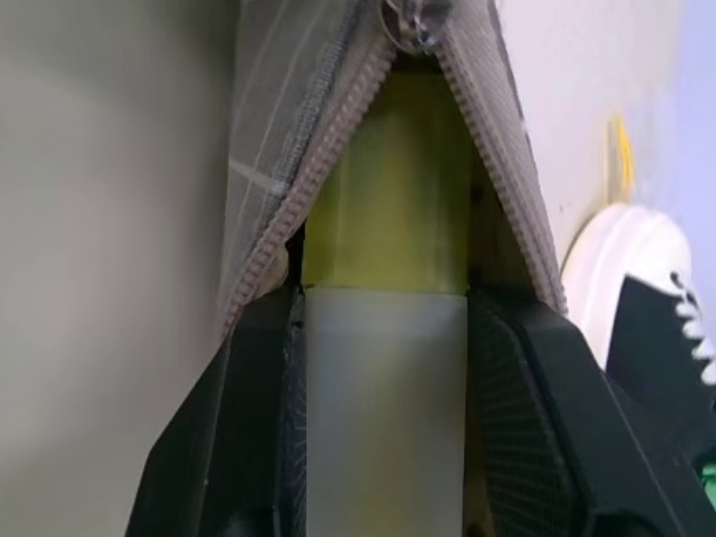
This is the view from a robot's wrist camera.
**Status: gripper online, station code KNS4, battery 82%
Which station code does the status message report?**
KNS4

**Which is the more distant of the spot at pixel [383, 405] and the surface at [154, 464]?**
spot at pixel [383, 405]

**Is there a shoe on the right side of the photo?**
Yes

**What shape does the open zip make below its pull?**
It makes an upside-down V.

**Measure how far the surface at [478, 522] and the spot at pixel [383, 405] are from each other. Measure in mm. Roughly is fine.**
22

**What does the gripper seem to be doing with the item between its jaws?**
Moving it through an unzipped opening

